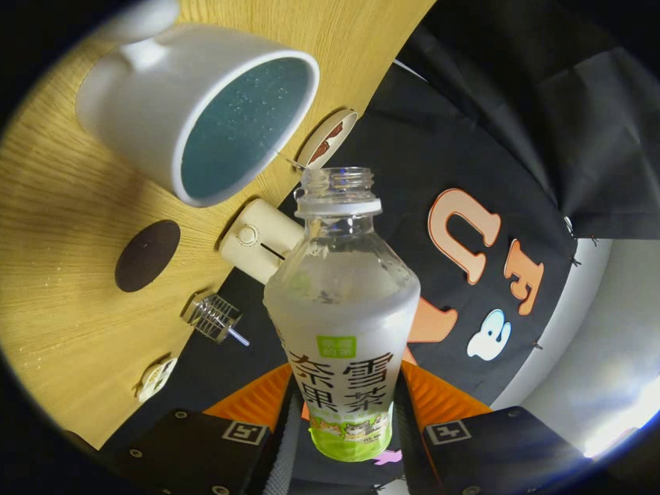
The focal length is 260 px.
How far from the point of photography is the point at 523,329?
2.901 feet

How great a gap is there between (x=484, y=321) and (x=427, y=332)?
28.1 centimetres

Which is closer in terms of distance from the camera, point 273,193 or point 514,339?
point 273,193

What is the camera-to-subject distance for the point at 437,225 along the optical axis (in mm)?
771

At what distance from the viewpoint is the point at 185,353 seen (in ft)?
1.99

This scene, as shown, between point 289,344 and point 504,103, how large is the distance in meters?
1.10

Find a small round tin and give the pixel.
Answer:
(326,137)

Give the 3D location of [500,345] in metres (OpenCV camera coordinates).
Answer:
(0.712, 0.473, 0.836)

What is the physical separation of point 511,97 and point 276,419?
3.704 ft

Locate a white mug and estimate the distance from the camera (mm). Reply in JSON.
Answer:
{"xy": [194, 111], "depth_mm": 62}

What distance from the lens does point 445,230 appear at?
2.551 ft

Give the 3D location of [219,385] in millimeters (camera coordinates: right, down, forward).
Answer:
(-340, 464, 612)

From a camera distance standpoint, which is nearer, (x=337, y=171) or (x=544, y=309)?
(x=337, y=171)

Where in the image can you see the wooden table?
[60, 221]

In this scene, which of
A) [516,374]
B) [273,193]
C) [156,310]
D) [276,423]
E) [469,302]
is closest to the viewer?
[276,423]

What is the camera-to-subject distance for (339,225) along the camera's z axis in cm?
8.8

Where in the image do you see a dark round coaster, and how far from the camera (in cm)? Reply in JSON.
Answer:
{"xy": [148, 255], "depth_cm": 28.2}

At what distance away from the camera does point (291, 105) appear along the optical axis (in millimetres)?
126

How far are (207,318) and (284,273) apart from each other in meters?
0.51

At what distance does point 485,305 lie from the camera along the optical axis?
807 mm

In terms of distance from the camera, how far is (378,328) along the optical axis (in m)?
0.08

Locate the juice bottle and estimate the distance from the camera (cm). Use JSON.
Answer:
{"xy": [343, 307], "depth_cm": 7.8}
